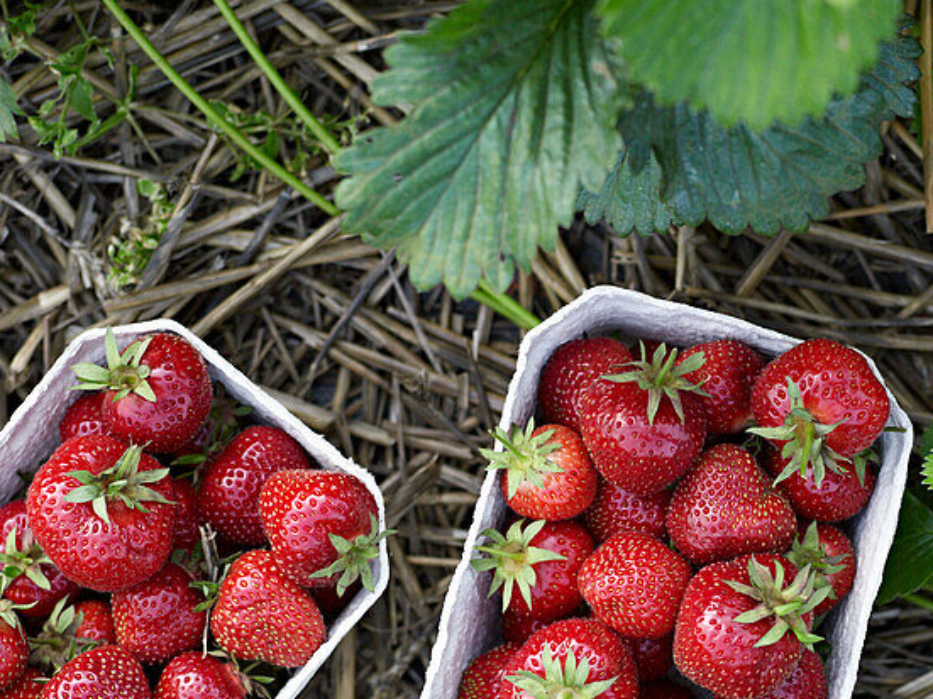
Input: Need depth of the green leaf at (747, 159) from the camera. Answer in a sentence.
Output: The range from the camera to the green leaf at (747, 159) is 547 millimeters.
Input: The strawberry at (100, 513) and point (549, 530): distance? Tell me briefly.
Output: Straight-line distance, the strawberry at (100, 513) to point (549, 530): 118 millimeters.
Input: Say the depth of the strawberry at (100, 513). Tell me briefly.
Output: The camera depth at the strawberry at (100, 513) is 550 millimeters.
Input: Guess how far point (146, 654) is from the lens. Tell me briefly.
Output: The range from the camera to point (146, 654) is 576 millimeters.
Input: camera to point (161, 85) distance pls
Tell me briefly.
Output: The distance between the lens and point (161, 85) is 615 millimeters.
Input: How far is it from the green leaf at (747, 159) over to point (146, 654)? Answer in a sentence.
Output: Going straight from the green leaf at (747, 159) to point (146, 654) covers 211 millimeters.
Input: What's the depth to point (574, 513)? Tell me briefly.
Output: The distance between the lens and point (574, 513) is 562 millimeters.
